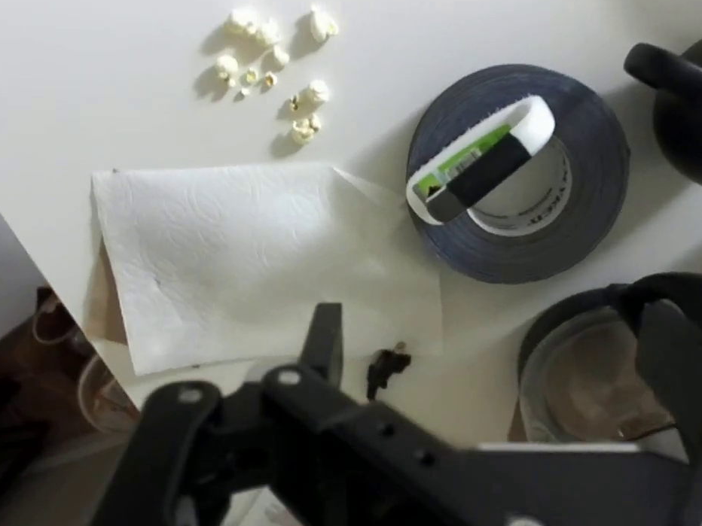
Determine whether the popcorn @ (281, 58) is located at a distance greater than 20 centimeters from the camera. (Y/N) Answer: Y
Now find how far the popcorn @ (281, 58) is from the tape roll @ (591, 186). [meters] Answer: approx. 0.240 meters
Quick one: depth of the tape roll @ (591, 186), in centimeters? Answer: approx. 37.6 centimeters
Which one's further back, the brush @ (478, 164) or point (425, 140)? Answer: point (425, 140)
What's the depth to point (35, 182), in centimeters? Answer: approx. 46.9 centimeters
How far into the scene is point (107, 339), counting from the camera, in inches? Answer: approx. 20.5 inches
